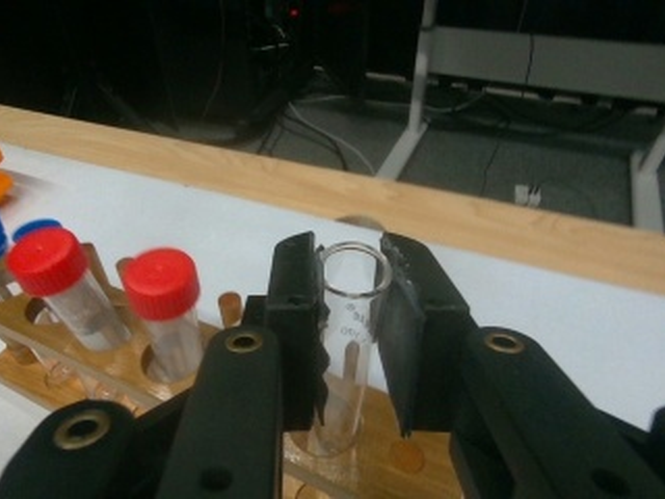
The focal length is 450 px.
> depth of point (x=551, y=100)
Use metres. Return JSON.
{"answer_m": 1.95}
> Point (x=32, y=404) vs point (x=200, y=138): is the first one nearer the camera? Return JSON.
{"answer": true}
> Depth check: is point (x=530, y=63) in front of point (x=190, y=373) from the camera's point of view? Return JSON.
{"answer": false}
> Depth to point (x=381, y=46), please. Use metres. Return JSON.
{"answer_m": 1.99}
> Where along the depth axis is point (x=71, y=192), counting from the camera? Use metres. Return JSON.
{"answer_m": 0.38}
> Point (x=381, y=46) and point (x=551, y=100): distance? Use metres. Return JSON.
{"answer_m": 0.75}
